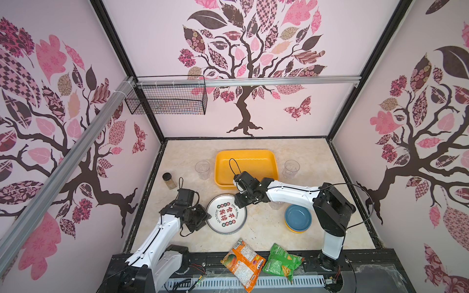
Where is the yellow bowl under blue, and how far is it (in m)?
(295, 232), 0.787 m
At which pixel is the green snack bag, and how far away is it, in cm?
(280, 262), 71.0 cm
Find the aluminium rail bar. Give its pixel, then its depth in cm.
(125, 88), 82.9 cm
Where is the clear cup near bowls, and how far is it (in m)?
(276, 205), 0.889 m
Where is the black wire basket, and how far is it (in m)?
(182, 100), 0.812 m
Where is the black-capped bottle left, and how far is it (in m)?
(170, 183), 0.937 m
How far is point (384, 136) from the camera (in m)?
0.82
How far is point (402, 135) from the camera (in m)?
0.73
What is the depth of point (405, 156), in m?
0.72
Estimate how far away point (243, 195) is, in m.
0.78
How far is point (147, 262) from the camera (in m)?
0.43
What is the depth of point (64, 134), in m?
0.57
